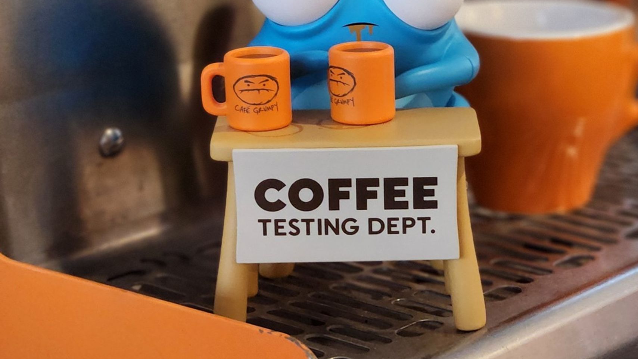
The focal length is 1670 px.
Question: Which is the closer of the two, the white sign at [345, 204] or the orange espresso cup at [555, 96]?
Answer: white sign

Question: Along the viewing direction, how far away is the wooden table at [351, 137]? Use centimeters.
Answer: 47.6

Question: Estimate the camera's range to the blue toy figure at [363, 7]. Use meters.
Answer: 0.509

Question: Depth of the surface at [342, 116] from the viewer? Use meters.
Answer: 0.485

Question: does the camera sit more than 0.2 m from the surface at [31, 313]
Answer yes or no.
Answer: yes

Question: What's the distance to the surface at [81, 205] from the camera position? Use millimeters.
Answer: 549

